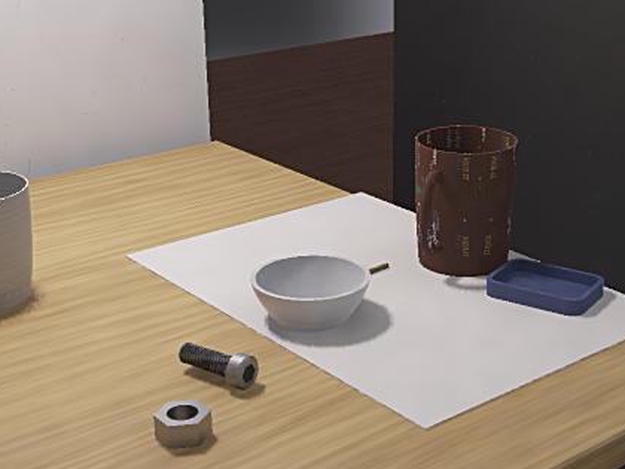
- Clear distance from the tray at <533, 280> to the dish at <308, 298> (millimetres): 105 millimeters
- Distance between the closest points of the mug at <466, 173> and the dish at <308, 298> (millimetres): 62 millimeters
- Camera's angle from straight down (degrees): 69°
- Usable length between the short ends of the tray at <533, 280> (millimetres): 79 millimeters
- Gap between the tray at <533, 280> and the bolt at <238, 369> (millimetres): 230 millimeters
